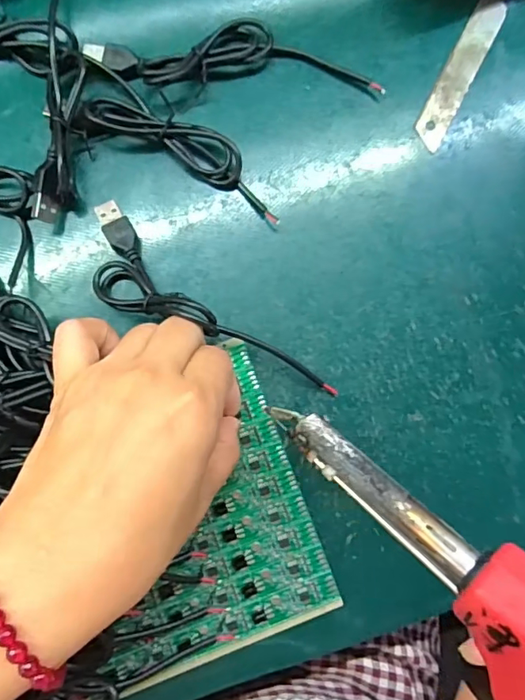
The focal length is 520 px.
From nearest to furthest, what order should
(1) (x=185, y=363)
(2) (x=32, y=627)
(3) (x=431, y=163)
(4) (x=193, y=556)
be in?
(2) (x=32, y=627), (1) (x=185, y=363), (4) (x=193, y=556), (3) (x=431, y=163)

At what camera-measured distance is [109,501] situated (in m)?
0.176

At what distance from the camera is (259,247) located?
277mm

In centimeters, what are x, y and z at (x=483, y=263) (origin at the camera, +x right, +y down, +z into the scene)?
(11.9, -4.7, 28.0)

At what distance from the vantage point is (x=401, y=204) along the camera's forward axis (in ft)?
0.923

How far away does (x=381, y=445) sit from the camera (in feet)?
0.880

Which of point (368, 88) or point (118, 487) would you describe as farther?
point (368, 88)

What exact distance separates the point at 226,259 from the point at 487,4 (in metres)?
0.207

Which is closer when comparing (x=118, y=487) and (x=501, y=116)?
(x=118, y=487)

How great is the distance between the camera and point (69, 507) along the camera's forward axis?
0.176m

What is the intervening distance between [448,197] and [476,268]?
0.041 meters

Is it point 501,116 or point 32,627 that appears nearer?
point 32,627

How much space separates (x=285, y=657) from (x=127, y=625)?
7.9 centimetres

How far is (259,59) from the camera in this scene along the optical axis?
28.1 centimetres

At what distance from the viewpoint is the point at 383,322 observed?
0.275 meters

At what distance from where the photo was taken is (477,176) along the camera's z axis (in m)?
0.283

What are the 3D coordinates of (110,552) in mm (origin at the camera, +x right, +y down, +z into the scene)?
(-50, 67, 171)

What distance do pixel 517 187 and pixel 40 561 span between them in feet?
0.939

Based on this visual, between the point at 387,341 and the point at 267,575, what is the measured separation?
0.134m

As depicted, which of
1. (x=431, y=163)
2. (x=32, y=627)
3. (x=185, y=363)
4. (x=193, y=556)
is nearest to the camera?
(x=32, y=627)

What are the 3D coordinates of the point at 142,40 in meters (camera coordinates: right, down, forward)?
(-0.065, -0.168, 0.281)

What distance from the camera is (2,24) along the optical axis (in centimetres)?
26.8

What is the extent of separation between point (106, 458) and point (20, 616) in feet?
0.177
